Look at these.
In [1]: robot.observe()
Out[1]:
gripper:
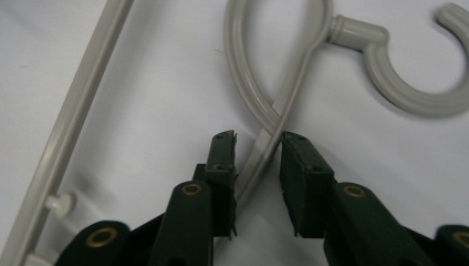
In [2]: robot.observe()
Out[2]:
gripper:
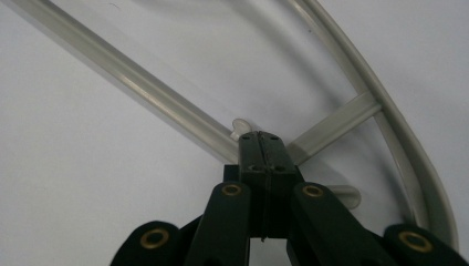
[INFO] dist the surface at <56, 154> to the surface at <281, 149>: 12.2 cm.
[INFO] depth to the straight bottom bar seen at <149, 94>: 13.2 cm.
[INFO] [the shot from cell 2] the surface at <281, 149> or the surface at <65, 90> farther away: The surface at <65, 90>.
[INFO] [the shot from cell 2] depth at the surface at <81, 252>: 11.6 cm.
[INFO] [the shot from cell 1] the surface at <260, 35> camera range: 13.1 cm.
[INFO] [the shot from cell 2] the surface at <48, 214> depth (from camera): 12.2 cm.
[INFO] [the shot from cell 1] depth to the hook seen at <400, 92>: 12.0 cm.
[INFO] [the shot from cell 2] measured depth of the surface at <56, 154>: 13.0 cm.
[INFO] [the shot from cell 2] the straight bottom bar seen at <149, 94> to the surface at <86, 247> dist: 8.2 cm.
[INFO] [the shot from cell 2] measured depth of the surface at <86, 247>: 11.6 cm.
